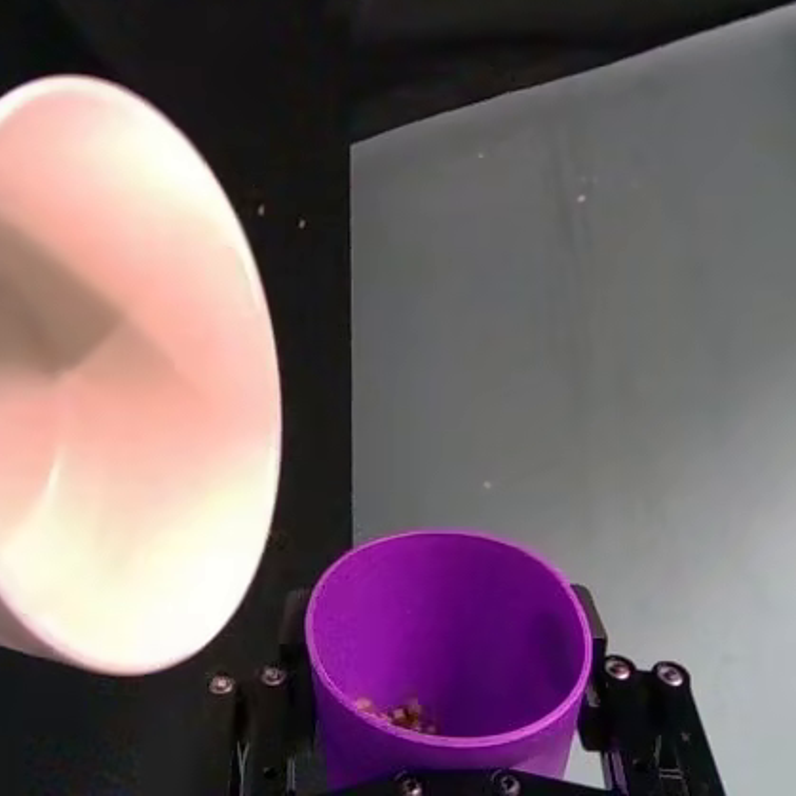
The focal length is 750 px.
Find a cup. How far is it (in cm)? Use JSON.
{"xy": [31, 405], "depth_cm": 22.6}
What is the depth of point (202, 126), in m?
0.39
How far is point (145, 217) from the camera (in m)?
0.21
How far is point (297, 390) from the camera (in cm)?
44.5
